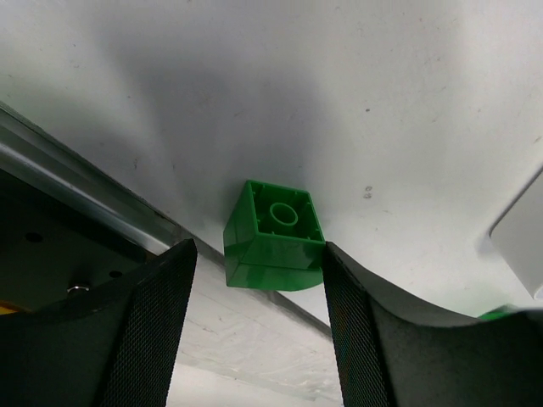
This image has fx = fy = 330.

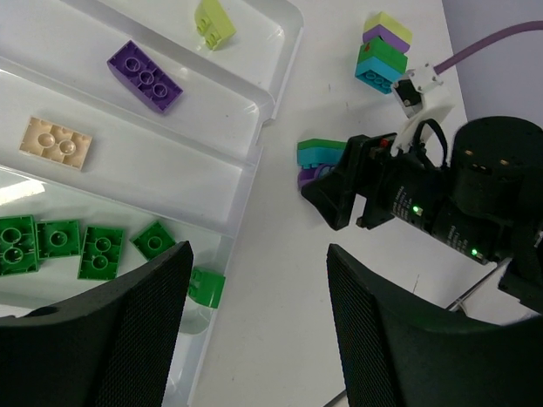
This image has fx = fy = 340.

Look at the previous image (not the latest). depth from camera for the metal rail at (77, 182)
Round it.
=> about 13 cm
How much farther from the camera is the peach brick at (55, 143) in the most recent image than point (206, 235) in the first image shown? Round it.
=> 12 cm
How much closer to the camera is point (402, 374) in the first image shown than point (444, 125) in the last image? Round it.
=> 51 cm
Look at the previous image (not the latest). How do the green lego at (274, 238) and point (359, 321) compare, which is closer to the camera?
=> point (359, 321)
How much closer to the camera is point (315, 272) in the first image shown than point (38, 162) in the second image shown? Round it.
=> 15 cm
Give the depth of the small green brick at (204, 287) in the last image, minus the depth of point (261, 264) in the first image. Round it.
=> 19 cm
